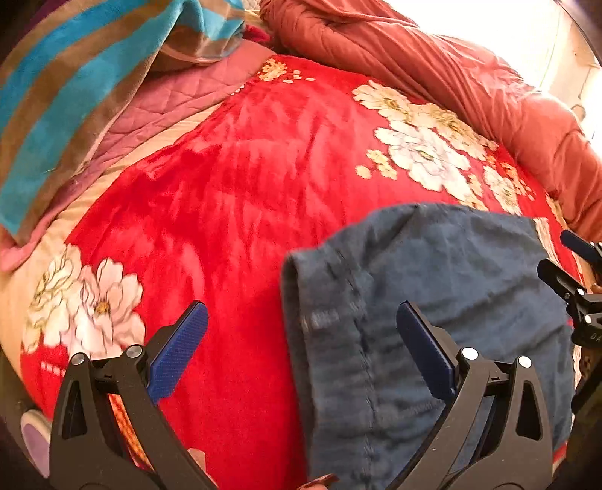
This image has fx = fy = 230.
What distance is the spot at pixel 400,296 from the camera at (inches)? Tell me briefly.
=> Looks like 5.7in.
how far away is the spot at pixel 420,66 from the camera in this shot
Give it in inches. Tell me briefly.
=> About 14.2in from the camera.
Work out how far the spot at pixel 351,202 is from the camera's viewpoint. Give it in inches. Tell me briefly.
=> 8.2in, roughly.
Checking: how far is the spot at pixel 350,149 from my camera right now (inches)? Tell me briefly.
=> Close to 9.9in.
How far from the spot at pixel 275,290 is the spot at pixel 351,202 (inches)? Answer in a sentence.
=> I'd say 4.2in.
